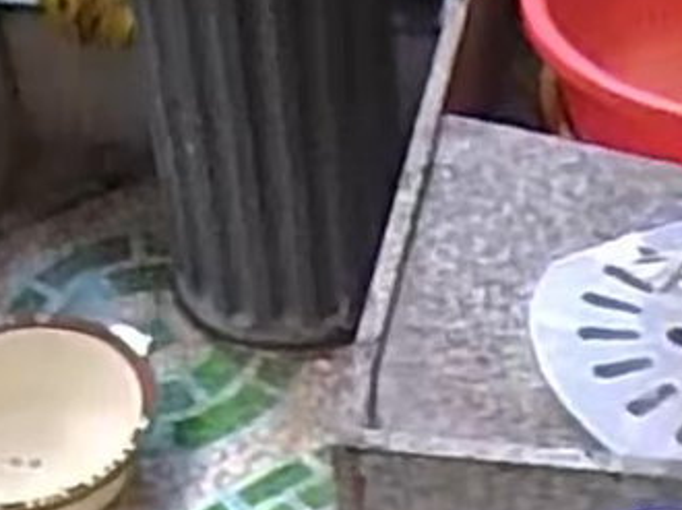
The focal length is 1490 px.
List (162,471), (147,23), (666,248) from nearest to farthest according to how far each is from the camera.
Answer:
(666,248) < (162,471) < (147,23)

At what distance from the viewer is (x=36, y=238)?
7.673 ft

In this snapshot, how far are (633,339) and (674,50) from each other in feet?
2.125

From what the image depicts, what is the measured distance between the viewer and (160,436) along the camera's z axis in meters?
2.049

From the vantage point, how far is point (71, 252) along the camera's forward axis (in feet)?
7.622

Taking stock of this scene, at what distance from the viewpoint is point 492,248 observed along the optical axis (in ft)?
2.983

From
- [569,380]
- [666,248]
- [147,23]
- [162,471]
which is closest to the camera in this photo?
[569,380]

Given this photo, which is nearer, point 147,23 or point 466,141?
point 466,141

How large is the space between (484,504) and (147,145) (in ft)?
5.457

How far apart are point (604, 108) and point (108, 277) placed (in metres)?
1.181

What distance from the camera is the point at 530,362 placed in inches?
32.60

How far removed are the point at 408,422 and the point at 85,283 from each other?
4.962 feet

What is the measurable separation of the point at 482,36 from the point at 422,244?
2.039 feet

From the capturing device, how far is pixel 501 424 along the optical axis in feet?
2.594

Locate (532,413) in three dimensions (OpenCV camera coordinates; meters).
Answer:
(0.104, 0.086, 0.803)

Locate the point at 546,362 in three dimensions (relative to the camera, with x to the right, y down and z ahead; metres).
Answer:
(0.115, 0.060, 0.829)

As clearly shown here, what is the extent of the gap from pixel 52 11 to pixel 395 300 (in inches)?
64.03

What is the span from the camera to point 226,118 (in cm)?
229.7

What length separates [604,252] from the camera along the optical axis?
2.990ft

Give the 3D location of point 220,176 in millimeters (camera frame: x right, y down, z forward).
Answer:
(-188, -122, 2335)

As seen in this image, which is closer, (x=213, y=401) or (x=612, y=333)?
(x=612, y=333)

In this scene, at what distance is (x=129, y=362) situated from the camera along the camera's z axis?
1.925 metres
